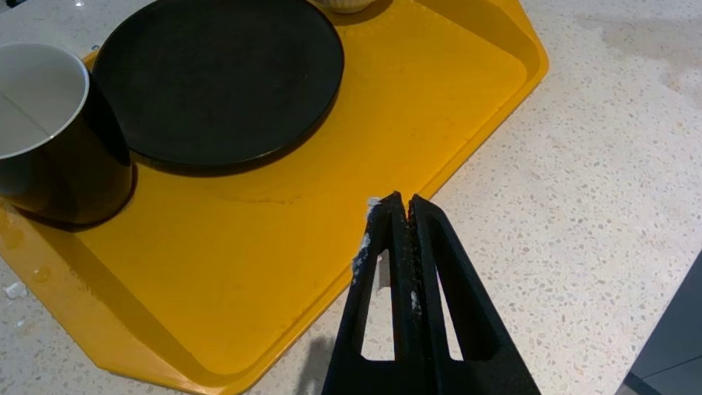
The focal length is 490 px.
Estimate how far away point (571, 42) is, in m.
0.44
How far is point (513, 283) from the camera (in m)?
0.33
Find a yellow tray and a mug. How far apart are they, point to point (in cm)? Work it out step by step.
Yellow tray: at (184, 289), depth ≈ 32.5 cm
Mug: at (19, 125), depth ≈ 31.1 cm
Gap across the image ≈ 14.9 cm
Depth gap = 32.5 - 31.1 = 1.4 cm
Distance = √(gap across the image² + depth gap²) = √(14.9² + 1.4²) = 15.0 cm
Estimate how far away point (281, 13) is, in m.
0.43
